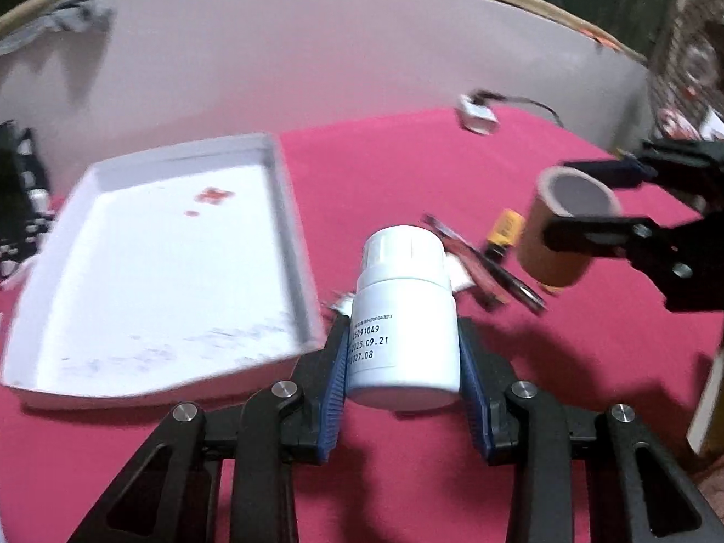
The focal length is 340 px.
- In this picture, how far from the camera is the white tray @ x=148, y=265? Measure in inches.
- 9.2 inches
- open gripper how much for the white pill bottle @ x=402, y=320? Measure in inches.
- 1.3 inches
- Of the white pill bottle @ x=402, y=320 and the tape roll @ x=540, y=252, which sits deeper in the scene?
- the tape roll
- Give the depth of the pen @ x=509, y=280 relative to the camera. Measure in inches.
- 10.7 inches
